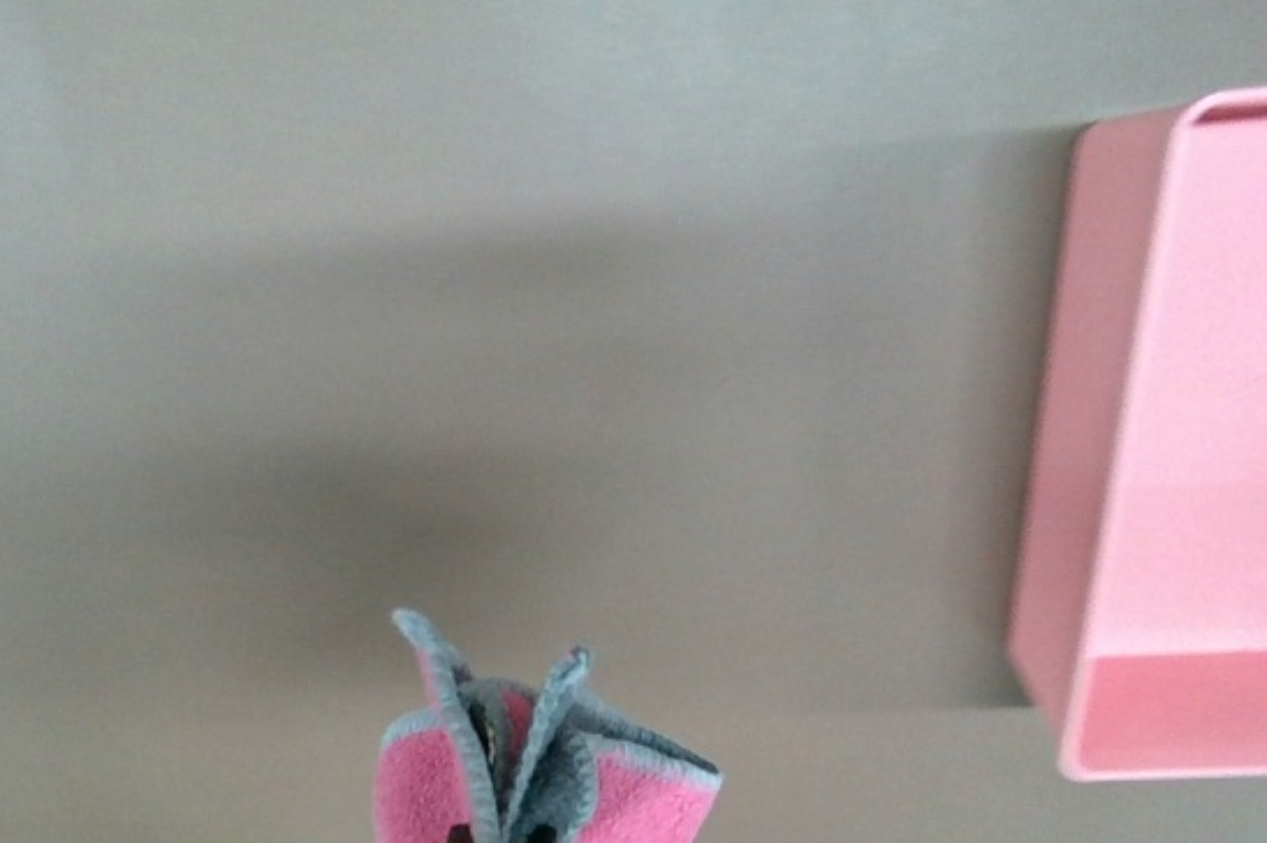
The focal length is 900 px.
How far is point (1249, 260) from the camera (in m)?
0.44
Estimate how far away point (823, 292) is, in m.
0.47
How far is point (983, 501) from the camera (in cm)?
50.6
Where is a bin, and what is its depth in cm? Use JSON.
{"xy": [1184, 543], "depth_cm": 50.4}
